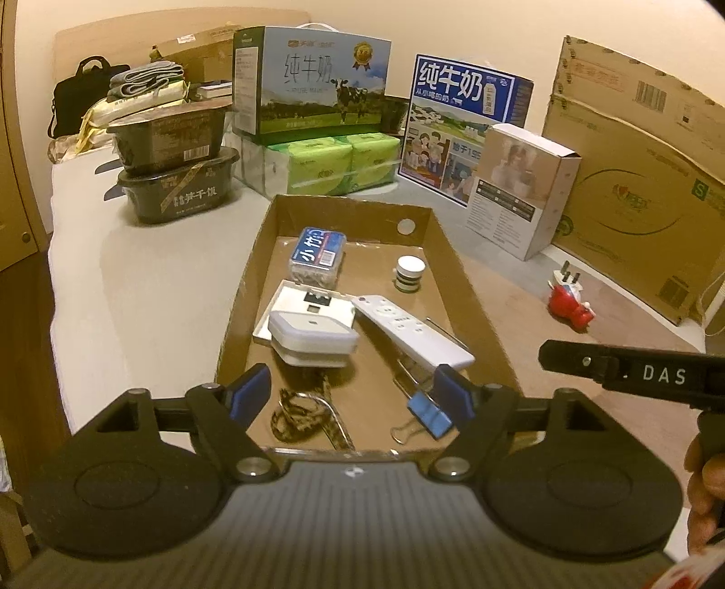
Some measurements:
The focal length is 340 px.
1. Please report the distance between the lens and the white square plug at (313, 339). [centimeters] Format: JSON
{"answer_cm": 24.6}
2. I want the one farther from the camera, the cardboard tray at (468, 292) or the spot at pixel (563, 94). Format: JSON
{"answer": "spot at pixel (563, 94)"}
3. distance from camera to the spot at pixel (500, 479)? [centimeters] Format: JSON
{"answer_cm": 5.3}
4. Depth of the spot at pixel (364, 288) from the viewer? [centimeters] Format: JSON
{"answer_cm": 38.9}
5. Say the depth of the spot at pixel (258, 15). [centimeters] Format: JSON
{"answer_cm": 124.0}
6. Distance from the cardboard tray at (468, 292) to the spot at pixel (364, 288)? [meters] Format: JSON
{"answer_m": 0.121}
